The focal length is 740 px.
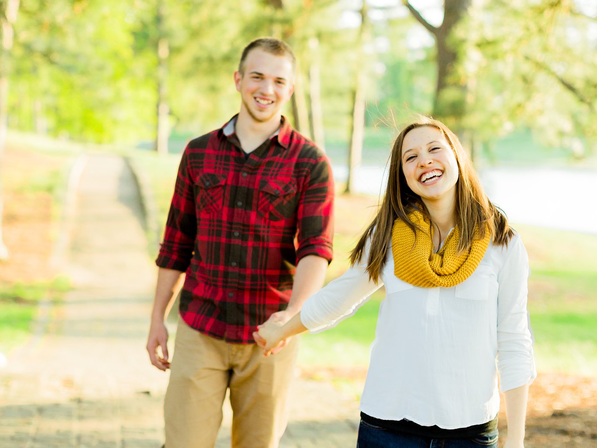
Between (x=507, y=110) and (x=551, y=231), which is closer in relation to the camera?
(x=507, y=110)

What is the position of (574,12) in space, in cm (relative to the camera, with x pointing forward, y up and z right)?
(802, 232, 303)

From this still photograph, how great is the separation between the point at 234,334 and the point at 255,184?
661mm

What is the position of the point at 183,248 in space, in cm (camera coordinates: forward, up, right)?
(357, -12, -55)

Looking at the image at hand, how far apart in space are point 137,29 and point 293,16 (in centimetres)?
2178

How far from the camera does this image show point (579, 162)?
11.0 meters

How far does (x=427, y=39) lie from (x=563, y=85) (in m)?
10.4

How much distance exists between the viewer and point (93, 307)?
13.2 meters

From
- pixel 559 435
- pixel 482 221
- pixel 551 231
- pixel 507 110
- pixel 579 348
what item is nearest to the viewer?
pixel 482 221

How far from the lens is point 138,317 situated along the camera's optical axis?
1245 cm

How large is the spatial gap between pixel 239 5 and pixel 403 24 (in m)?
3.89

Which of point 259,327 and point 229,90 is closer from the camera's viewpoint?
point 259,327

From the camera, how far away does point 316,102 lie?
2198cm

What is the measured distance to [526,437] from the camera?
556 centimetres

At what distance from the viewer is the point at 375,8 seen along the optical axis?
48.5 ft

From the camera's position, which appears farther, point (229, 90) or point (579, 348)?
point (229, 90)

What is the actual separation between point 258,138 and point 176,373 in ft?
3.67

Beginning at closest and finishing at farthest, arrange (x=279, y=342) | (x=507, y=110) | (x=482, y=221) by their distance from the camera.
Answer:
1. (x=482, y=221)
2. (x=279, y=342)
3. (x=507, y=110)

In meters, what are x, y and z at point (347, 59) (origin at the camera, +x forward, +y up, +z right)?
(16.79, 3.72, 1.10)

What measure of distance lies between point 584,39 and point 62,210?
1512 centimetres

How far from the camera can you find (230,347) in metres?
3.27

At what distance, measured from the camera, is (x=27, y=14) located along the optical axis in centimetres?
1249

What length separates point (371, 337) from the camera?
12.1m
